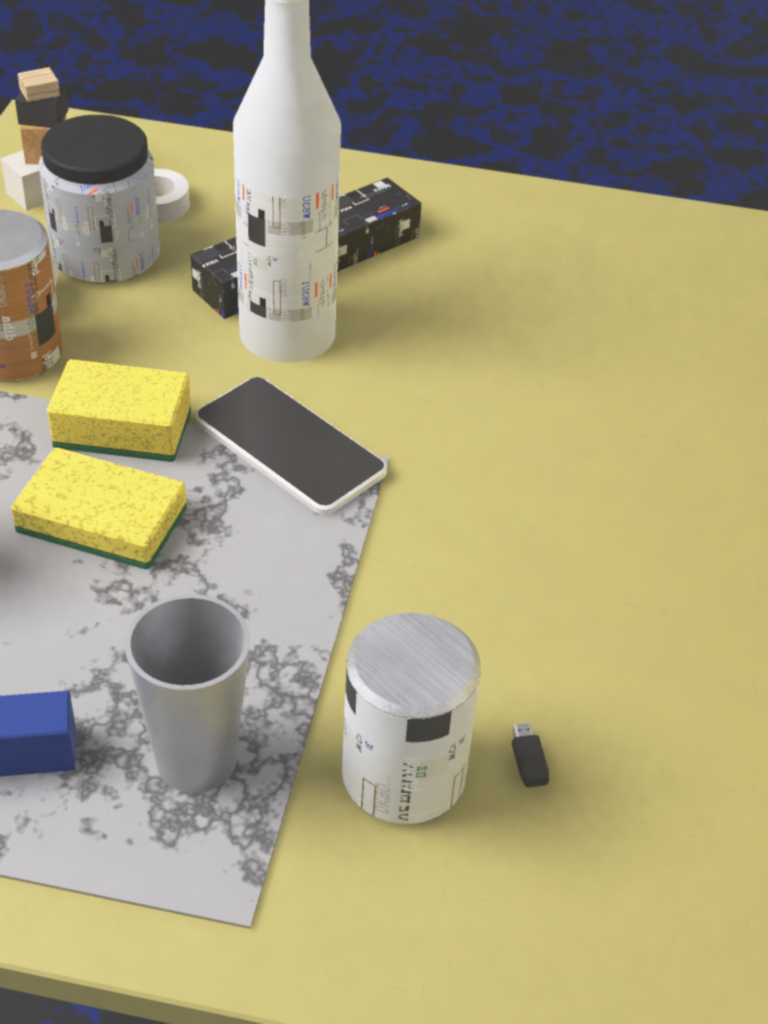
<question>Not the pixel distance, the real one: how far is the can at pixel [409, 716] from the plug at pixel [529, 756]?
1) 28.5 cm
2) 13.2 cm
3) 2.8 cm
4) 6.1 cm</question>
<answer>2)</answer>
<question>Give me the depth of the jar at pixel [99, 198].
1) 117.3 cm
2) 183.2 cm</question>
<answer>1)</answer>
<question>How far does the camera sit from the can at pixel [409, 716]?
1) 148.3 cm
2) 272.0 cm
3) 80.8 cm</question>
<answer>3)</answer>
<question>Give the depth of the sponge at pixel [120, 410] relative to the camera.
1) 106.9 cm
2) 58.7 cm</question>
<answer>1)</answer>
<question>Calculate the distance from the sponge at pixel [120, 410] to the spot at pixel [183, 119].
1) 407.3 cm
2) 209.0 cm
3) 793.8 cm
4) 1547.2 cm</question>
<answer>2)</answer>
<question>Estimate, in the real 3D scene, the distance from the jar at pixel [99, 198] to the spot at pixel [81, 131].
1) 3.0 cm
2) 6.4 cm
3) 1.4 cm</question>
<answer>2)</answer>
